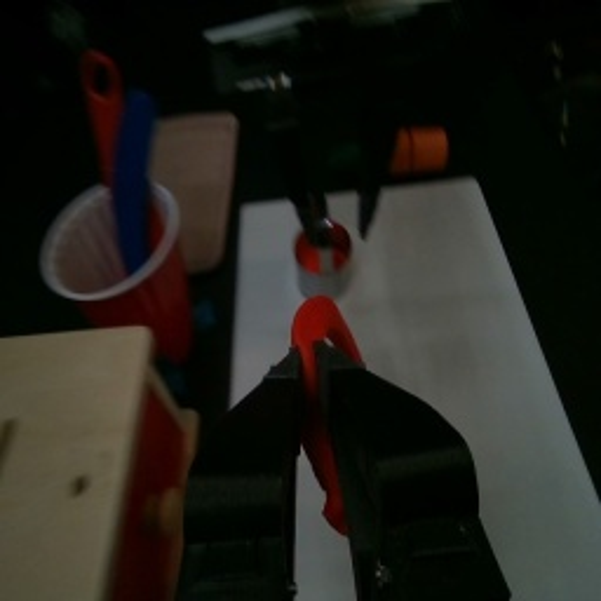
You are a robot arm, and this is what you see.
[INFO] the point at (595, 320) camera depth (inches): 12.2
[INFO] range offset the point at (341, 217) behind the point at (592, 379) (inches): 4.1
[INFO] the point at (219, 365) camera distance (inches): 12.8
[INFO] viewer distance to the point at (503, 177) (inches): 15.7
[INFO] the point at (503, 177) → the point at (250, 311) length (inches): 11.6
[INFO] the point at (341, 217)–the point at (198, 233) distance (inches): 6.1
